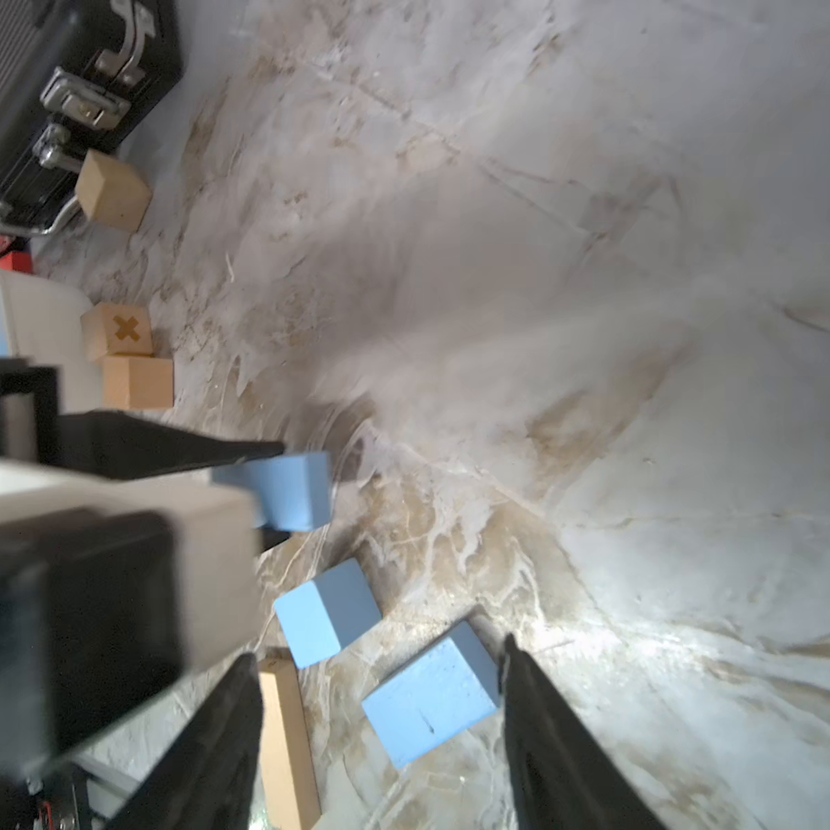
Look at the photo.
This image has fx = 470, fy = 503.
Q: lateral offset of the flat bar located at (431,700) from the end effector's fingertips. [m] 0.018 m to the right
wrist cam: the flat bar located at (431,700) above or below the jaws' center line, how far
[m] 0.088 m down
